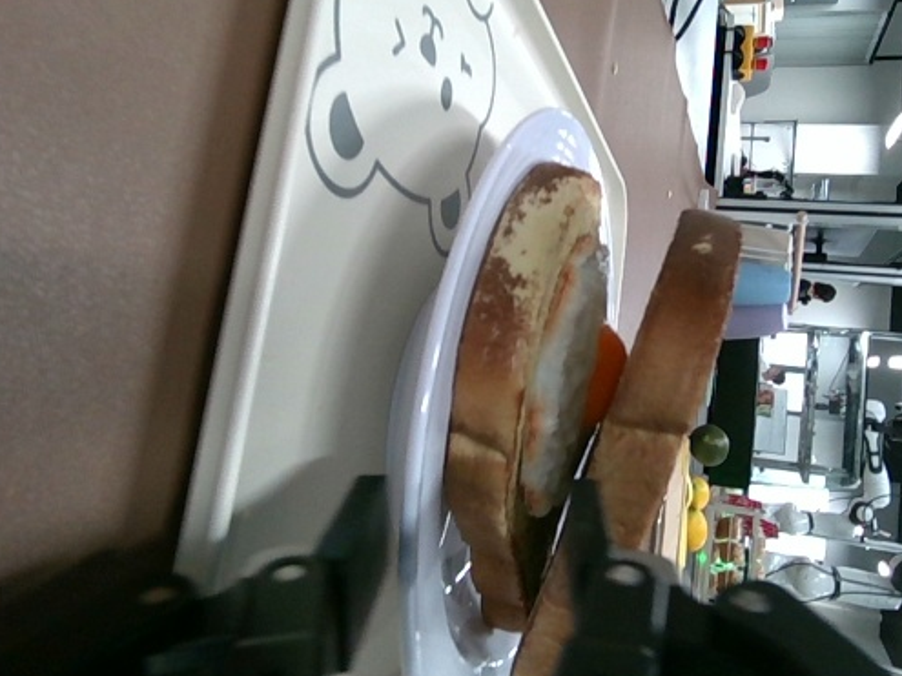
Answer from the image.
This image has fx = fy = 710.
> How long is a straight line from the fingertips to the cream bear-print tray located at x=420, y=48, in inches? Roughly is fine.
6 in
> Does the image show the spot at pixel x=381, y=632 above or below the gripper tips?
Below
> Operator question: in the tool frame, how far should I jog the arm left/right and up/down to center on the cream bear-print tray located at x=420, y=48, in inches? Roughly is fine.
Left by 1 in and up by 5 in
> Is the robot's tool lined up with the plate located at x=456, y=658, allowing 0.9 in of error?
No
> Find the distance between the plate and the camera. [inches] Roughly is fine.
7 in
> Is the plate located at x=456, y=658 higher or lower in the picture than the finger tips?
Lower
